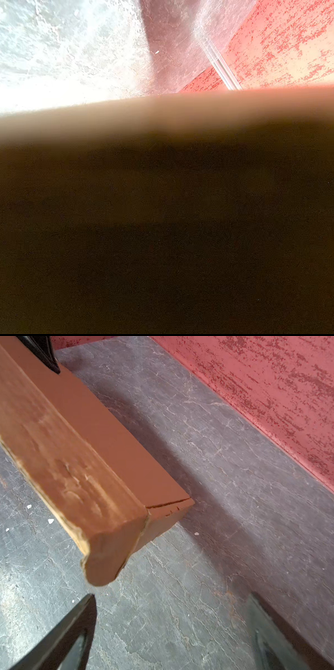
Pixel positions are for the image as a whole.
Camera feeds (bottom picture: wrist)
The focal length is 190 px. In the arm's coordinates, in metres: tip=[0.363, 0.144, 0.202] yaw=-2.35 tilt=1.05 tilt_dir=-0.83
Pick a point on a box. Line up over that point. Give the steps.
Box: at (66, 436)
Where the gripper would land: (154, 620)
Offset right in the picture ≈ -0.058 m
Offset up in the picture ≈ 0.075 m
Picture right, in the arm's axes = (cos(yaw), sin(yaw)) = (cos(-2.35), sin(-2.35)) = (-0.703, -0.711)
Picture up, in the arm's axes = (-sin(yaw), cos(yaw)) = (0.711, -0.703)
Move = offset right * picture right + offset up * picture up = -0.058 * (-0.703, -0.711) + 0.075 * (0.711, -0.703) = (0.094, -0.011) m
New position = tip + move = (0.363, 0.144) + (0.094, -0.011) = (0.457, 0.133) m
Length of the move = sqrt(0.094^2 + (-0.011)^2) = 0.095 m
Already lined up (within 0.02 m)? 0.095 >= 0.02, so no
